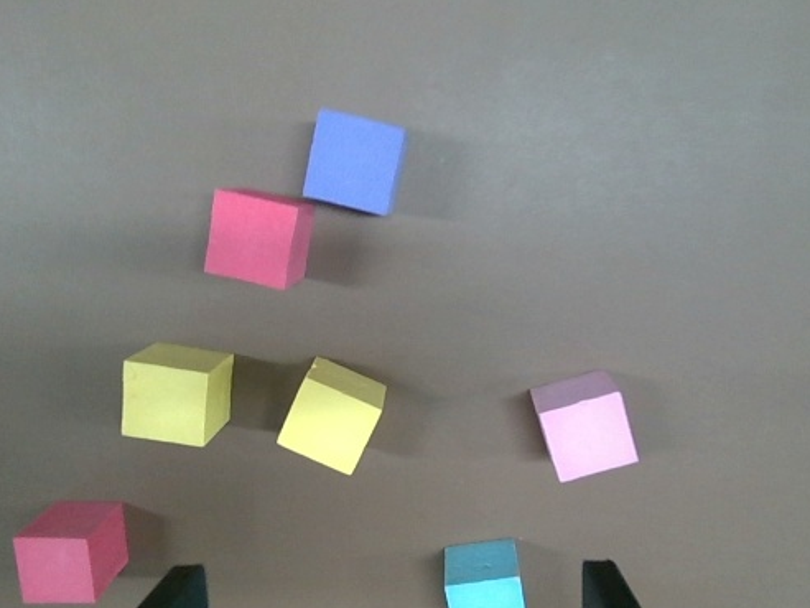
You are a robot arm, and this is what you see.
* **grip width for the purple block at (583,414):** 64 millimeters.
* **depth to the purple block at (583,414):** 476 millimeters.
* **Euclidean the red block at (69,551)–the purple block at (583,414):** 419 millimeters.
